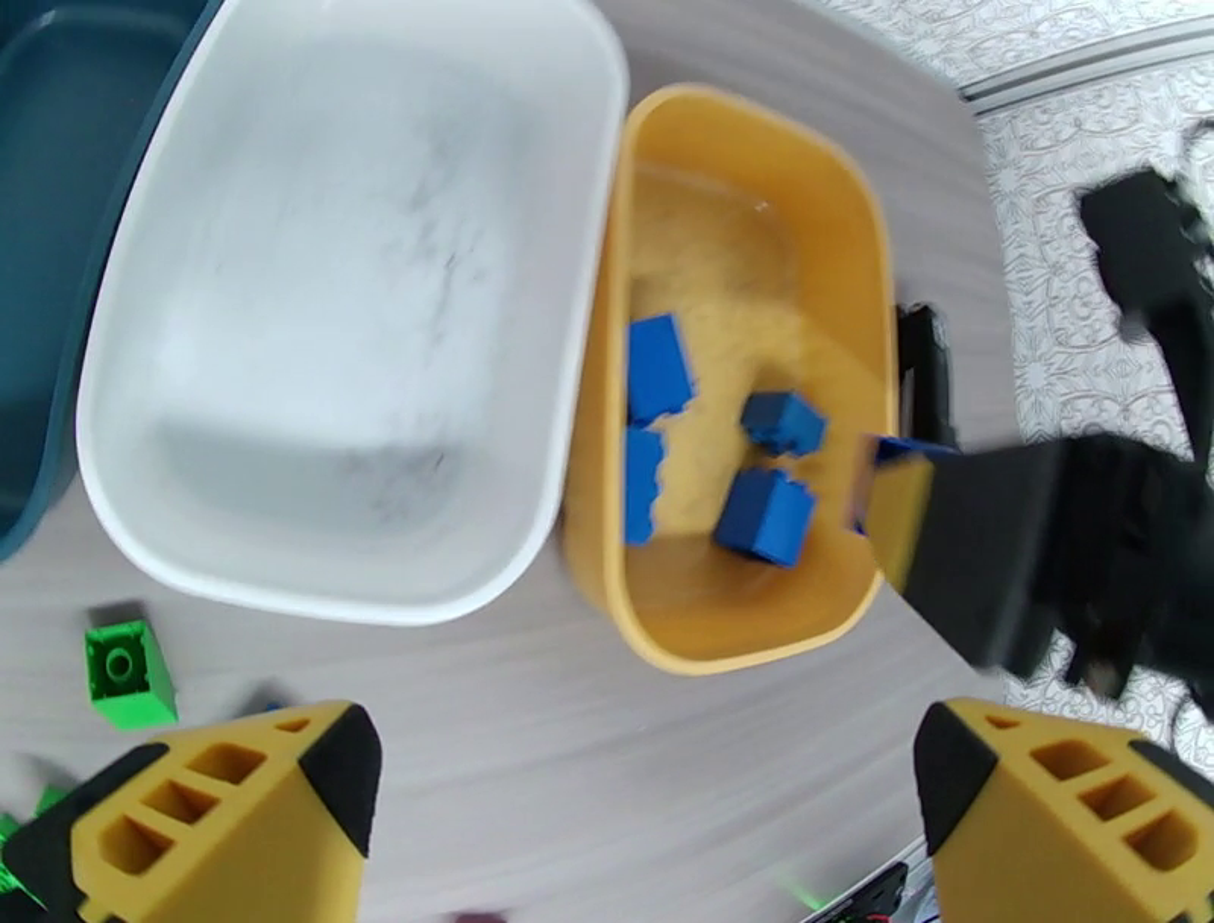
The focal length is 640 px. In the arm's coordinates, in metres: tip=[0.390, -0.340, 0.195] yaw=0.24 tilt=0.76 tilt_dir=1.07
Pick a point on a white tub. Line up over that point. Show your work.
White tub: pixel (351, 275)
Spot straight below the gripper: (431, 627)
Gap right in the picture: about -0.021 m
Gap up in the picture: about 0.125 m
Picture right, in the arm's axes = (cos(yaw), sin(yaw)) = (cos(0.24), sin(0.24)) = (0.971, 0.238)
Picture up, in the arm's axes = (-sin(yaw), cos(yaw)) = (-0.238, 0.971)
Move = gap right * picture right + gap up * picture up = -0.021 * (0.971, 0.238) + 0.125 * (-0.238, 0.971) = (-0.050, 0.116) m
New position = tip + move = (0.390, -0.340) + (-0.050, 0.116) = (0.340, -0.224) m
Distance to move = sqrt((-0.050)^2 + 0.116^2) = 0.126 m
Lined up before moving (within 0.02 m)? 0.126 >= 0.02, so no
